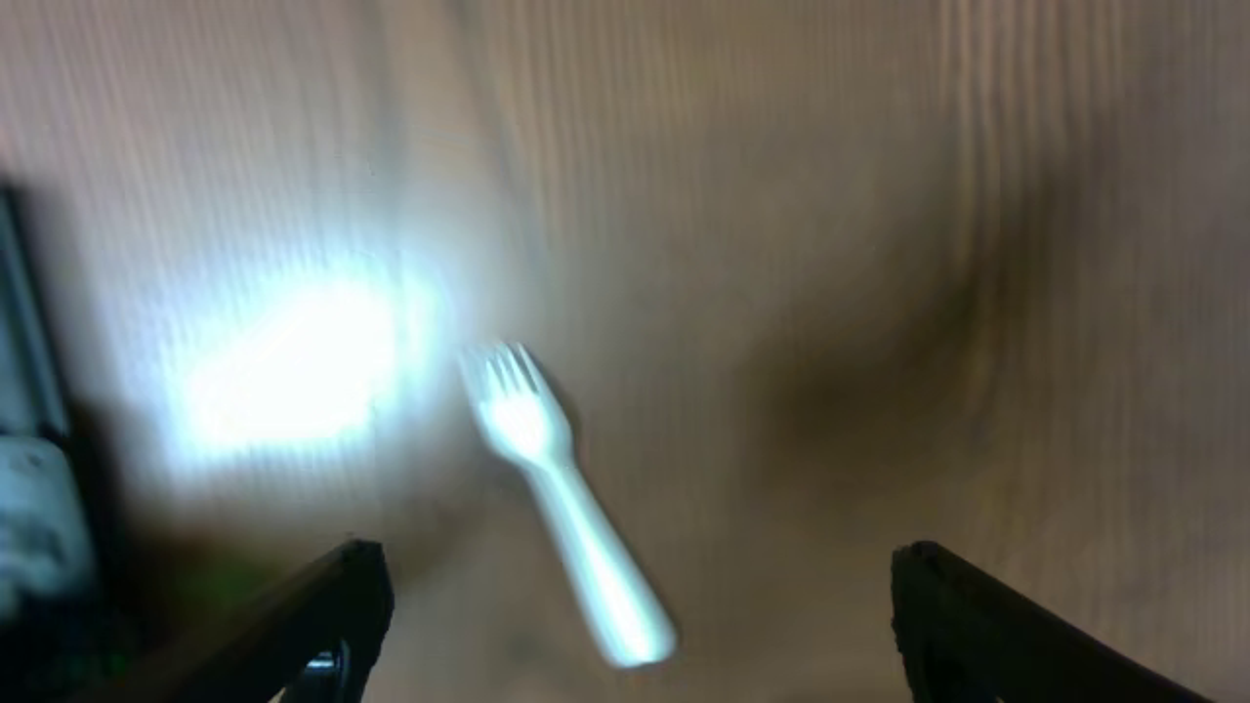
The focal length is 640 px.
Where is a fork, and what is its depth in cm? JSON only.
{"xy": [518, 413], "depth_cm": 27.5}
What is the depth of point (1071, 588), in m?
0.30
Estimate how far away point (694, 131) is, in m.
0.26
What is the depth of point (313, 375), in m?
0.27
